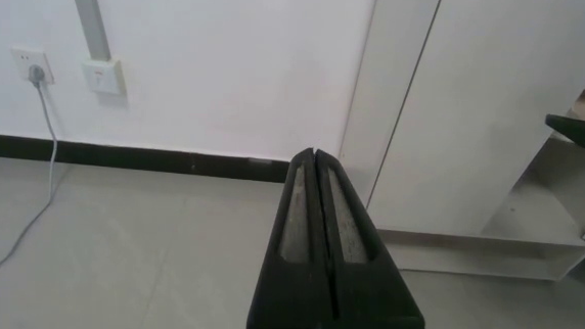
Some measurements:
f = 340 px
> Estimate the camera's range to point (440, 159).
Approximately 36 cm
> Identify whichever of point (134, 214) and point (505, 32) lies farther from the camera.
Point (134, 214)
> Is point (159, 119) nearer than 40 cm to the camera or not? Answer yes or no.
No
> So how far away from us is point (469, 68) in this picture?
Approximately 30 cm
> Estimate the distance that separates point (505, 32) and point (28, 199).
Approximately 65 cm
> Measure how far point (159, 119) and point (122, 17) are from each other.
Approximately 15 cm
